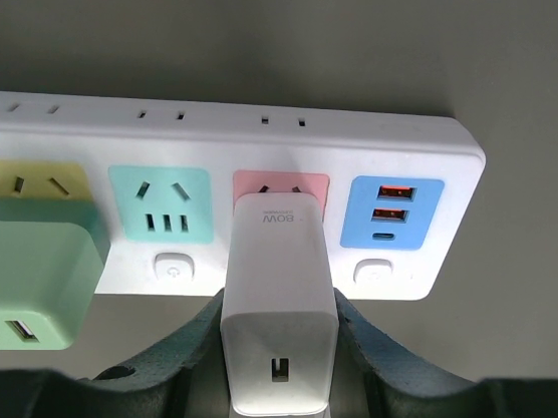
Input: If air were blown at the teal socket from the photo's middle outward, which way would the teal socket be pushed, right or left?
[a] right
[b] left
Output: b
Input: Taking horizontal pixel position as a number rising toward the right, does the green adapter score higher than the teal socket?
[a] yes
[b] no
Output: b
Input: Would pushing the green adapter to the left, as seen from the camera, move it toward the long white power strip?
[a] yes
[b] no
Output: b
